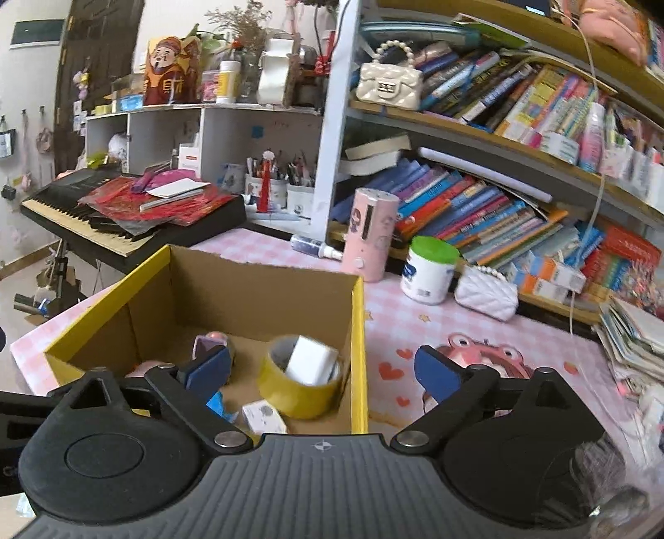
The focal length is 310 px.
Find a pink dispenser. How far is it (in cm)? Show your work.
Position in the image: (372, 232)
Opposite edges: (347, 230), (391, 240)
Size in pixels = √((391 - 347)² + (240 - 230)²) = 45 px
Actual size ≈ 8.3 cm
Depth = focal length · actual size / size in pixels = 310 · 8.3 / 45 = 57.2 cm
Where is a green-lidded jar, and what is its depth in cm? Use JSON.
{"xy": [430, 270], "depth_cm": 50.8}
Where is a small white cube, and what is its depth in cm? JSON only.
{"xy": [264, 416], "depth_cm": 27.3}
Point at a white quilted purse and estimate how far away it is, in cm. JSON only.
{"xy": [486, 297], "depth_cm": 50.6}
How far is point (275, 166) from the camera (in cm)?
92.0
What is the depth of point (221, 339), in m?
0.319
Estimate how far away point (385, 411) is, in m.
0.316
